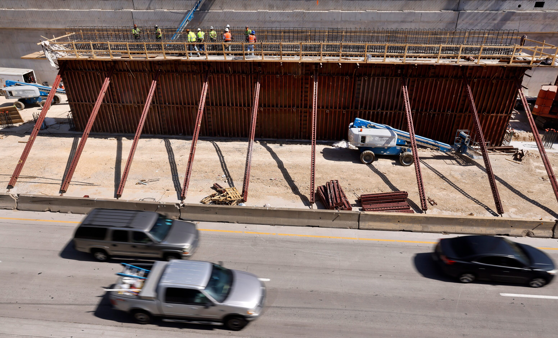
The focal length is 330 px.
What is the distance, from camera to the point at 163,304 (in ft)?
29.6

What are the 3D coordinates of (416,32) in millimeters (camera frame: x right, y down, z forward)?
(11214, -11140, 26984)

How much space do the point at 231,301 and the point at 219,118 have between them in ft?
51.0

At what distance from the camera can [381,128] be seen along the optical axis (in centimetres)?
1984

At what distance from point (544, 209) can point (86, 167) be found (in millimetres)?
23801

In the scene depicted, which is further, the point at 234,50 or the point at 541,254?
the point at 234,50

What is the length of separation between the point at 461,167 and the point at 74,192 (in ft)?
69.6

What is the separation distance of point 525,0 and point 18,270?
36233mm

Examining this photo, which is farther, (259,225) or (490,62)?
(490,62)

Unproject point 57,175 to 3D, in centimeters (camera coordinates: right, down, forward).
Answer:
(-1211, 38, 1803)

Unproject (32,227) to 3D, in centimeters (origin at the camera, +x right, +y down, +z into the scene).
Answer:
(-1036, 244, 1387)

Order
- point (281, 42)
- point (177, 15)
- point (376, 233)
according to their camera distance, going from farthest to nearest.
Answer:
point (177, 15) > point (281, 42) > point (376, 233)

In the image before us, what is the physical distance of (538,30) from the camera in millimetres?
26656

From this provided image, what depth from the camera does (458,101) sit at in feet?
68.2

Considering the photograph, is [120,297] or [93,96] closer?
[120,297]

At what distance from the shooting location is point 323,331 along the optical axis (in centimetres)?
929

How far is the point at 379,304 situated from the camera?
33.6 feet

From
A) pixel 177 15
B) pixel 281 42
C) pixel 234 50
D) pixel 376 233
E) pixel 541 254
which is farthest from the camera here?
pixel 177 15

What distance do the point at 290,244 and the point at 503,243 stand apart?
292 inches

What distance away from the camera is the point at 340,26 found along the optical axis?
28.0 meters

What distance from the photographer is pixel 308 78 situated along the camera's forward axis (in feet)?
68.5

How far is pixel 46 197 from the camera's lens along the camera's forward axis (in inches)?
581

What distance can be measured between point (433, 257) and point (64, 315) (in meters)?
12.1
